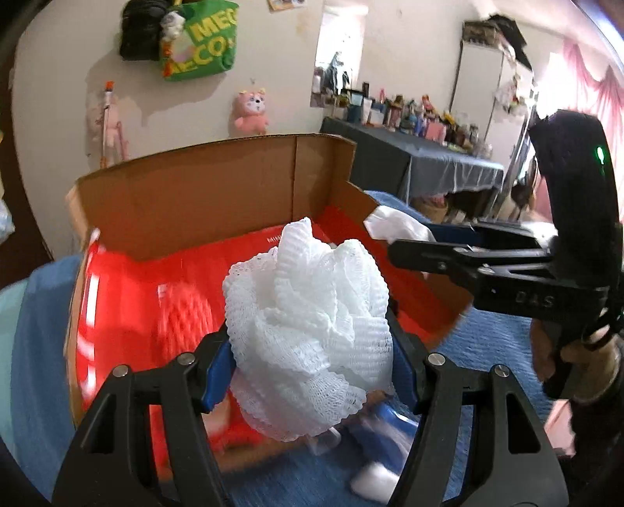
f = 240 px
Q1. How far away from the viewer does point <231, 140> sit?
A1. Estimated at 23.9 centimetres.

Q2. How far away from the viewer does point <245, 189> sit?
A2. Estimated at 28.7 centimetres.

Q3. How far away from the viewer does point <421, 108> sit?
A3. Estimated at 129.0 centimetres.

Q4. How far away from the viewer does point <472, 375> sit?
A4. Estimated at 6.4 centimetres.

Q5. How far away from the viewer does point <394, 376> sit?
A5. Estimated at 8.4 centimetres.

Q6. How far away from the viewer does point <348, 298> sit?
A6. Estimated at 9.1 centimetres.

